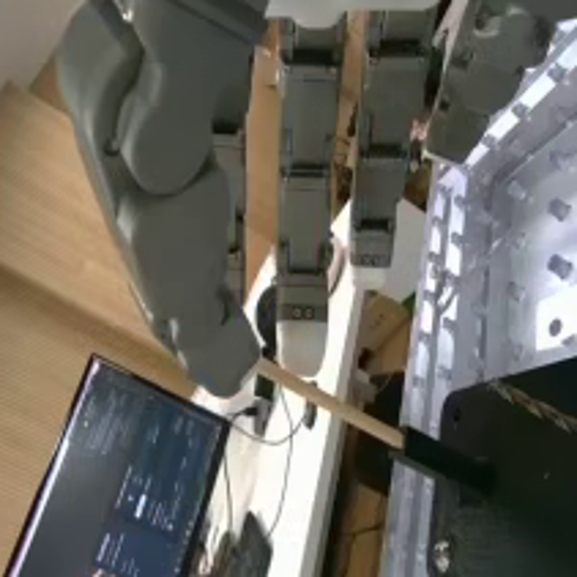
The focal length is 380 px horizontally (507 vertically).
front-most of the spot at (56, 9), the spot at (490, 149)	the spot at (490, 149)
viewer distance to the spot at (203, 482)	2.6 feet
viewer distance to the spot at (348, 518)	5.4 feet
farthest of the spot at (12, 392) and the spot at (496, 266)	the spot at (12, 392)
distance camera to the spot at (389, 310)	6.4 feet
